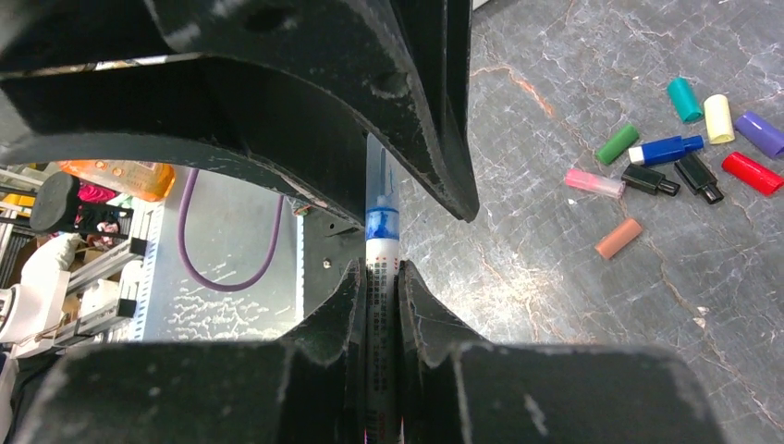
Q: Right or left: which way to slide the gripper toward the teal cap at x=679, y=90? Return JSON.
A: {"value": "right"}
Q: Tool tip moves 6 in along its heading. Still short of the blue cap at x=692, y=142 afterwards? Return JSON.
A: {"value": false}
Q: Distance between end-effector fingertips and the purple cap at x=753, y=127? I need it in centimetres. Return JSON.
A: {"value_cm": 25.6}
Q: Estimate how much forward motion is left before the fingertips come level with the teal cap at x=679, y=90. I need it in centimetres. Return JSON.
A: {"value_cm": 16.2}
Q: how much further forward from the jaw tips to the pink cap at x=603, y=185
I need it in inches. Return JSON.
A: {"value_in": 4.7}
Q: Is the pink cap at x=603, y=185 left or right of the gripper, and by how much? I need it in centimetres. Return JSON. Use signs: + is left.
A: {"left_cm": -15.3}
